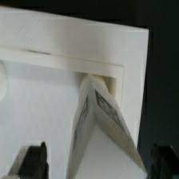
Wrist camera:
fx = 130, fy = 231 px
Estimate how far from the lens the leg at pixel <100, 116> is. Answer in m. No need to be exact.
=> around 0.07 m
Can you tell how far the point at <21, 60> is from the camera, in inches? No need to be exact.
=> around 5 in
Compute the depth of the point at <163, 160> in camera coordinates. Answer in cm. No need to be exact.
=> around 7 cm
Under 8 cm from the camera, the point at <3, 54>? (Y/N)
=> N
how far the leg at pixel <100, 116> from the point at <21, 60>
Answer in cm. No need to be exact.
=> around 9 cm
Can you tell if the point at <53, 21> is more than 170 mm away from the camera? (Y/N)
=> N
